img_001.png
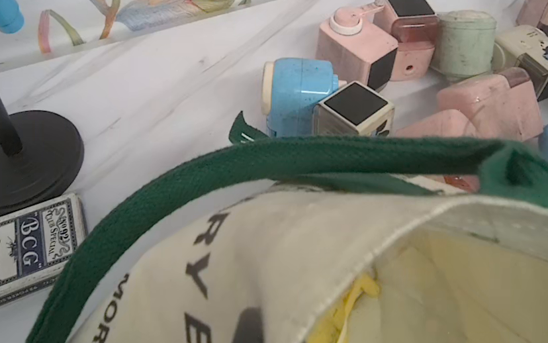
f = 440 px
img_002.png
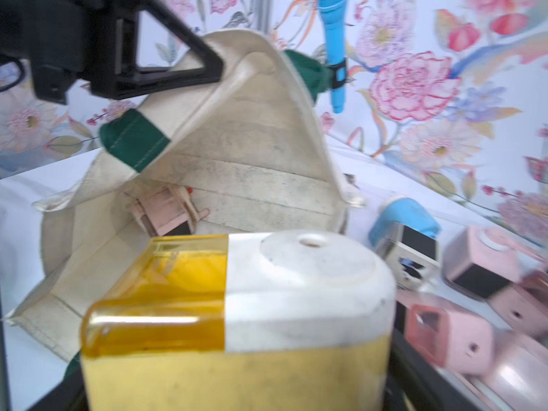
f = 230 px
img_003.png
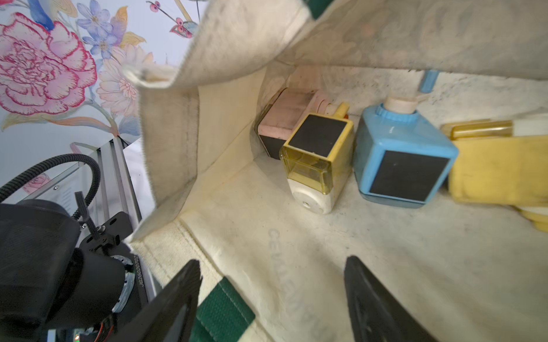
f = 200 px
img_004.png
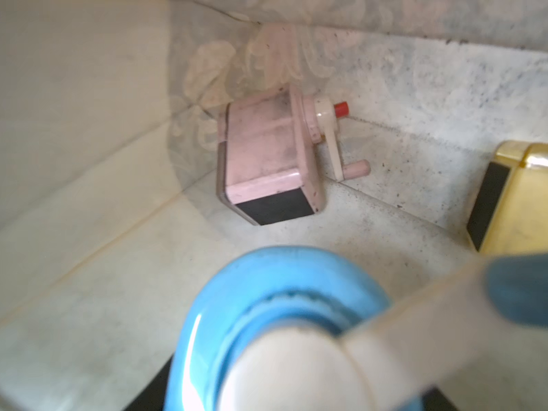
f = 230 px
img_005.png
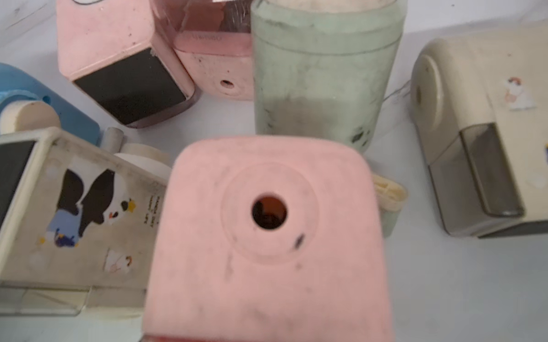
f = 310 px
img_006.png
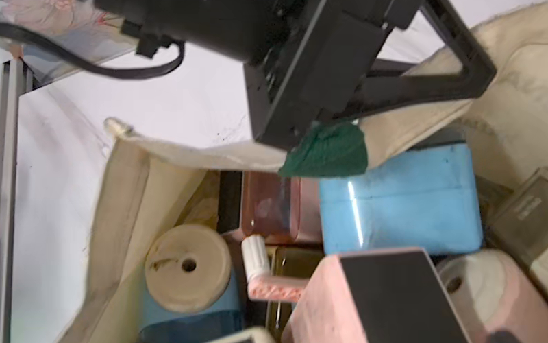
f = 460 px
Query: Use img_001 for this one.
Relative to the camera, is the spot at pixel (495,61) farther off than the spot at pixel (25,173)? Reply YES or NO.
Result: YES
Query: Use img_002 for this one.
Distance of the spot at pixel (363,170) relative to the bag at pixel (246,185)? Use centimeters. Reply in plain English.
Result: About 34.1 cm.
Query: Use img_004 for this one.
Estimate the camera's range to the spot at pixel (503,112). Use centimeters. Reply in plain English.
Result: 12.2 cm.
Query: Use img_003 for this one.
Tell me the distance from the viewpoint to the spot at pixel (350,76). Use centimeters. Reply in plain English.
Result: That's 22.3 cm.
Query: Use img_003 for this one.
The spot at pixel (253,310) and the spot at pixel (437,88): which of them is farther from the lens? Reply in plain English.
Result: The spot at pixel (437,88) sits farther back.
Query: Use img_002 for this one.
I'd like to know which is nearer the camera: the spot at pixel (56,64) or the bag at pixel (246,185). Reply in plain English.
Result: That's the spot at pixel (56,64).
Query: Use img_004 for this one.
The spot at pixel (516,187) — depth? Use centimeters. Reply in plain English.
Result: Looks like 10.2 cm.
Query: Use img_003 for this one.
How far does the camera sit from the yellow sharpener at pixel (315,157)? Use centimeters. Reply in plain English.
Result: The camera is 16.7 cm from the yellow sharpener at pixel (315,157).
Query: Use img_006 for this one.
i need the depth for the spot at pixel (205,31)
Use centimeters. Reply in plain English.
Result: 13.6 cm, roughly.
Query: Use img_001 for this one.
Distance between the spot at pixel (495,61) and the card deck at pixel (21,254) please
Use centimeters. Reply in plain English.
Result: 49.9 cm
